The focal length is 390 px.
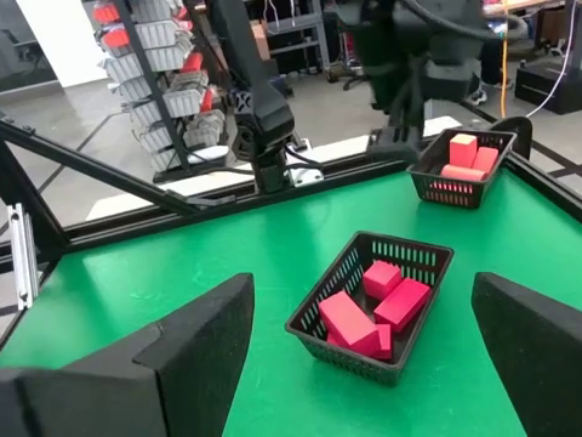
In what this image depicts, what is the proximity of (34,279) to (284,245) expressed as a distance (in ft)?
1.182

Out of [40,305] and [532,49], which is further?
[532,49]

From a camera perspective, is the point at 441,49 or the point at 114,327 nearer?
the point at 441,49

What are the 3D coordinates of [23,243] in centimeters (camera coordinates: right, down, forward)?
(-38.0, 3.6, 59.2)

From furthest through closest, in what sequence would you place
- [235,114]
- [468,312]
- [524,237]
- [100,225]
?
[100,225] → [235,114] → [524,237] → [468,312]

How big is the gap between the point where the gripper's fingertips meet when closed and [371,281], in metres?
0.309

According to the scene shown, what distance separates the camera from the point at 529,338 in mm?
76

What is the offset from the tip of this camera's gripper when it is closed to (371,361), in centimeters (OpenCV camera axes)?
(4.4, 9.5, 20.0)

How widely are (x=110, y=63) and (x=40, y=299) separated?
7.661ft

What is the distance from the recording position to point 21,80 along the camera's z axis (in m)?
4.743

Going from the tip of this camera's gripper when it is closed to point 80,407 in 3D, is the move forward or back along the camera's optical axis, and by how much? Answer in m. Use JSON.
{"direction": "back", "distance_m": 0.063}

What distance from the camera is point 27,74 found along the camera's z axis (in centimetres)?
475.6

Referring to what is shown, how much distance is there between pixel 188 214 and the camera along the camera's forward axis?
643 mm

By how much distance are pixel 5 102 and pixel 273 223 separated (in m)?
5.523

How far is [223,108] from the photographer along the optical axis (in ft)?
12.107

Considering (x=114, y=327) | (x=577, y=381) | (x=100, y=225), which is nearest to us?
(x=577, y=381)

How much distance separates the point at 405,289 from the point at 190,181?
508 mm

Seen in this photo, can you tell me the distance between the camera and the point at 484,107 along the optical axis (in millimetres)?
2816

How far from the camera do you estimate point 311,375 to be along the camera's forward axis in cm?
36.5

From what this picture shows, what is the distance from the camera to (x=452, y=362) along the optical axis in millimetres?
339

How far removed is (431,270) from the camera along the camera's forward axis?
0.402 meters

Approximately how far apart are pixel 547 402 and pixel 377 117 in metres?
3.216

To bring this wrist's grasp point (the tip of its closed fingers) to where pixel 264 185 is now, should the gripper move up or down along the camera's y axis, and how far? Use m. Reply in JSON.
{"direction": "up", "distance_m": 0.073}

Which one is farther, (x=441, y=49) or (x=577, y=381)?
(x=441, y=49)

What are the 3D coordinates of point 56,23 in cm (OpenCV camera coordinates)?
(-253.9, -211.8, 448.0)

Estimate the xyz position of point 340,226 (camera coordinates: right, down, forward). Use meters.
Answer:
(0.071, 0.011, 0.553)

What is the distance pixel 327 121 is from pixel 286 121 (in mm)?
2766
